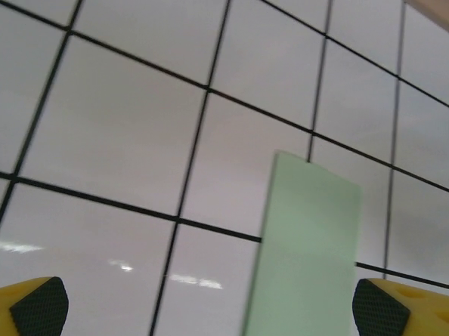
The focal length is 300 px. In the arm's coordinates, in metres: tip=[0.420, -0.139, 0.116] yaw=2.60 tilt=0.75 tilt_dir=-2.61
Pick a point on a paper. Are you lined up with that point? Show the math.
Paper: pixel (305, 264)
Spot straight below the gripper: (140, 264)
Error right in the picture ≈ 0.130 m
Error up in the picture ≈ -0.005 m
Picture right, in the arm's axes = (cos(yaw), sin(yaw)) = (cos(2.60), sin(2.60)) = (-0.857, 0.516)
Picture up, in the arm's axes = (-sin(yaw), cos(yaw)) = (-0.516, -0.857)
Move = error right × picture right + error up × picture up = 0.130 × (-0.857, 0.516) + (-0.005) × (-0.516, -0.857) = (-0.109, 0.071) m
New position = tip + move = (0.420, -0.139) + (-0.109, 0.071) = (0.311, -0.068) m
Distance to move = √((-0.109)² + 0.071²) = 0.130 m
Lined up (within 0.02 m)? 0.130 ≥ 0.02, so no
